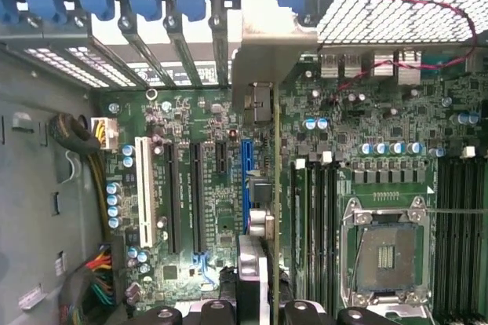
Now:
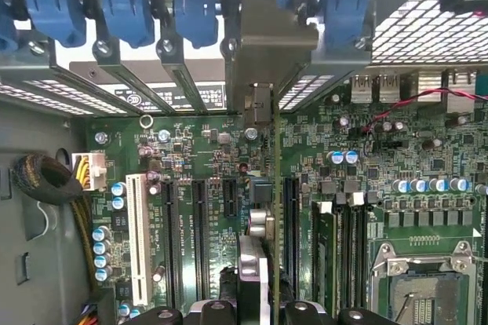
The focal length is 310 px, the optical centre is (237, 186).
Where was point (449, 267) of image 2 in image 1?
[406, 218]
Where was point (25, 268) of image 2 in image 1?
[56, 203]
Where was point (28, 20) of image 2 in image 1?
[73, 2]
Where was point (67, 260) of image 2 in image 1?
[86, 207]
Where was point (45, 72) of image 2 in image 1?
[83, 40]
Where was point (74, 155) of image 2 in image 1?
[92, 119]
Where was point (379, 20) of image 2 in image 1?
[322, 3]
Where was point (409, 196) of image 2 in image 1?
[373, 158]
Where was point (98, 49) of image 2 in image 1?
[122, 23]
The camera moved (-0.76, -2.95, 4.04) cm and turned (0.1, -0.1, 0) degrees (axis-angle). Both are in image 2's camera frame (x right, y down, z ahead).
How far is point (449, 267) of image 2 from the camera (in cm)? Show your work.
In image 1: (406, 218)
Lens distortion: small
Corrected for the turn = (406, 218) rotated by (-0.1, 0.1, 0) degrees = (407, 219)
Parallax in y = 219 - 267 = -48 px
Pixels from centre = 219 - 186 = 33 px
Depth = (focal length × move down - pixels from centre × move ahead) / parallax = (310 × (-2.95) - 33 × 4.04) / (-48) = (-914.5 - 133.32) / (-48) = -1047.82 / (-48) = 21.8 cm
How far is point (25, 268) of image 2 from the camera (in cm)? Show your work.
In image 1: (56, 203)
Lens distortion: small
Corrected for the turn = (56, 203) rotated by (-0.1, 0.1, 0) degrees = (57, 204)
Parallax in y = 204 - 268 = -64 px
Pixels from centre = 204 - 186 = 18 px
Depth = (focal length × move down - pixels from centre × move ahead) / parallax = (310 × (-2.95) - 18 × 4.04) / (-64) = (-914.5 - 72.72) / (-64) = -987.22 / (-64) = 15.4 cm
